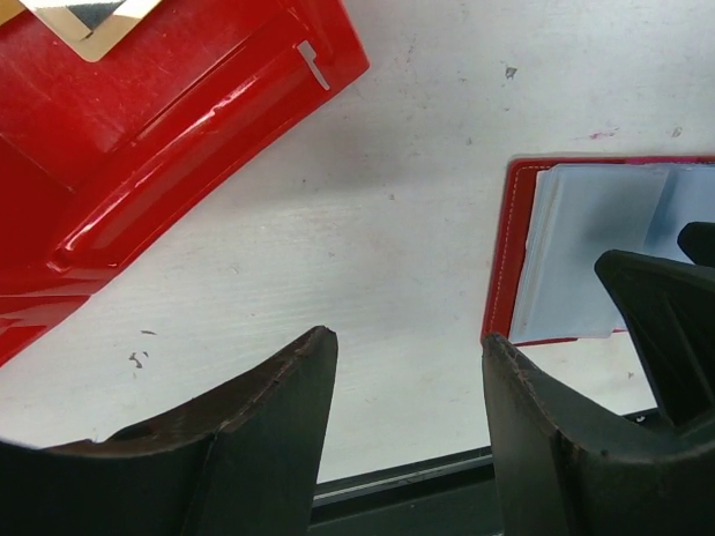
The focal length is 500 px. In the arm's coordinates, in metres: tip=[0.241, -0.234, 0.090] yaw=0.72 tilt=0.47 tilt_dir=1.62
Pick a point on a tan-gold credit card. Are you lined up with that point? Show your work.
Tan-gold credit card: at (90, 23)
Where the gripper would land: (357, 231)
Error right in the picture ≈ -0.075 m
Error up in the picture ≈ 0.083 m
Picture right, in the arm's axes = (cos(yaw), sin(yaw)) = (cos(0.72), sin(0.72)) = (0.752, 0.659)
Picture up, in the arm's axes = (-sin(yaw), cos(yaw)) = (-0.659, 0.752)
Move = error right · picture right + error up · picture up = -0.075 · (0.752, 0.659) + 0.083 · (-0.659, 0.752) = (-0.111, 0.013) m
New position = tip + move = (0.241, -0.234) + (-0.111, 0.013) = (0.130, -0.221) m
Distance to move = √((-0.111)² + 0.013²) = 0.112 m
Lined up (within 0.02 m)? 0.112 ≥ 0.02, so no
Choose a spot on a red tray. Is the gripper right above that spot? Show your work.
Red tray: at (88, 149)
Where the gripper would land: (357, 231)
Error right in the picture ≈ -0.091 m
Error up in the picture ≈ 0.045 m
Picture right, in the arm's axes = (cos(yaw), sin(yaw)) = (cos(0.72), sin(0.72)) = (0.752, 0.659)
Picture up, in the arm's axes = (-sin(yaw), cos(yaw)) = (-0.659, 0.752)
Move = error right · picture right + error up · picture up = -0.091 · (0.752, 0.659) + 0.045 · (-0.659, 0.752) = (-0.098, -0.026) m
New position = tip + move = (0.241, -0.234) + (-0.098, -0.026) = (0.143, -0.260) m
Distance to move = √((-0.098)² + (-0.026)²) = 0.101 m
Lined up (within 0.02 m)? 0.101 ≥ 0.02, so no
